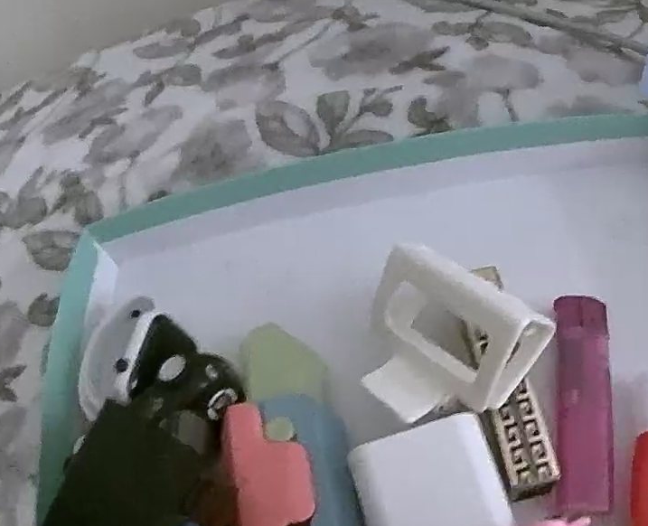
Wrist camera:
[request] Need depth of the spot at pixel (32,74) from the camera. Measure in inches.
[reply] About 19.5in
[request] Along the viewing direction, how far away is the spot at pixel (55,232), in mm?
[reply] About 304mm
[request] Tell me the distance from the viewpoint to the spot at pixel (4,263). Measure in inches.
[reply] About 12.1in
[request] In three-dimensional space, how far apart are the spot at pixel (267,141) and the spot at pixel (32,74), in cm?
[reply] About 36.4cm
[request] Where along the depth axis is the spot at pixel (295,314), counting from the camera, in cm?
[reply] About 22.7cm
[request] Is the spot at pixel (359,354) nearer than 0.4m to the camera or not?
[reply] Yes
